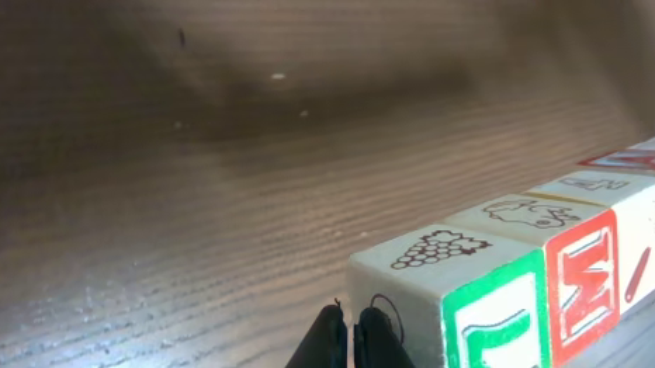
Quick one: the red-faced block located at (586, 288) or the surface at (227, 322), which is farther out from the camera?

the surface at (227, 322)

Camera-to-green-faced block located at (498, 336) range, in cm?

8.7 cm

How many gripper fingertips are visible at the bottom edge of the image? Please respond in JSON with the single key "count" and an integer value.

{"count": 2}

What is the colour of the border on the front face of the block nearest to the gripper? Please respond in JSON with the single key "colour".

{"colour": "green"}

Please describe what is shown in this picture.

The picture shows a row of pale toy blocks with coloured borders, letters and line drawings on a brown wood-grain surface, with the dark fingertips of a gripper at the bottom edge.

